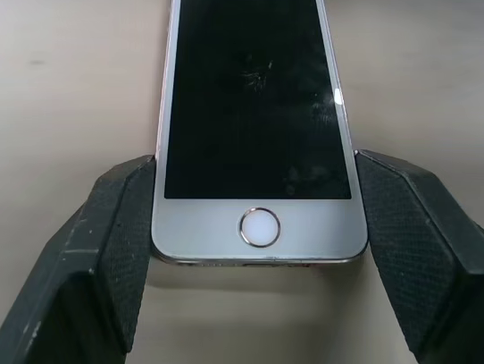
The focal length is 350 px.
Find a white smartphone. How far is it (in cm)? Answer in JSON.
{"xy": [257, 187], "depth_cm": 9.6}
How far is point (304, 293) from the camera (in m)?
0.09
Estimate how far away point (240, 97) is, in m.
0.11
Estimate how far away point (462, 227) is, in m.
0.06
